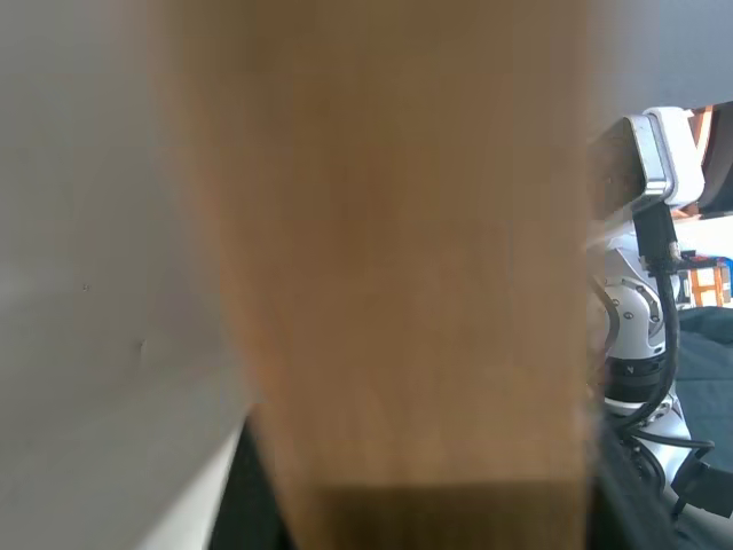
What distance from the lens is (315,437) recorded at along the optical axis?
0.059 meters

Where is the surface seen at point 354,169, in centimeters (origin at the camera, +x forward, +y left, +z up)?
(4.9, 0.1, 1.2)

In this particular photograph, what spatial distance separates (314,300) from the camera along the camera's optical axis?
5.4 cm

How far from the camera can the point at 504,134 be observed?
4.7 cm

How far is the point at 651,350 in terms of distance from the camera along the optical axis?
285 mm

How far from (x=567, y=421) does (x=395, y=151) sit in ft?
0.128

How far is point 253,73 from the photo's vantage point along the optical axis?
0.156 ft

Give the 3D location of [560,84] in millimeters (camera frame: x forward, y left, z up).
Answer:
(45, -20, 19)

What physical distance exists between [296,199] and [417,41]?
21 millimetres

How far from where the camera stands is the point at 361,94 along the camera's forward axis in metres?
0.047

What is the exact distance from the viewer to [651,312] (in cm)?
27.2

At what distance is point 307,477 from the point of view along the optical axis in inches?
2.40

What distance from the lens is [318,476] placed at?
0.199ft

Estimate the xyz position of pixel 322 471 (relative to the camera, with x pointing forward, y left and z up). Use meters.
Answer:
(0.060, 0.006, -0.026)

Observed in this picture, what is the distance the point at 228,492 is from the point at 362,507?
19mm
